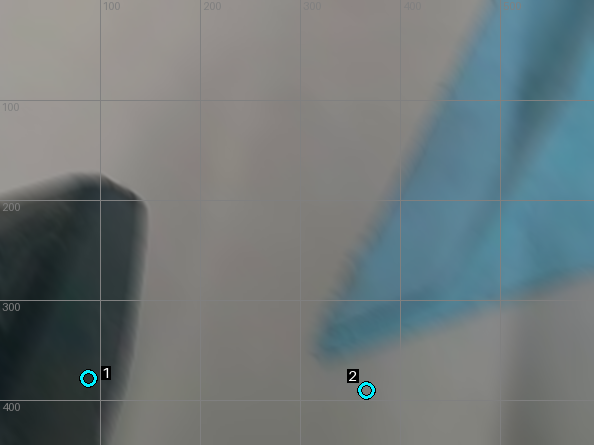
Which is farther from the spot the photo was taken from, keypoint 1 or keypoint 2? Keypoint 2.
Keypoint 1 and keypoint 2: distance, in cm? 8.9 cm.
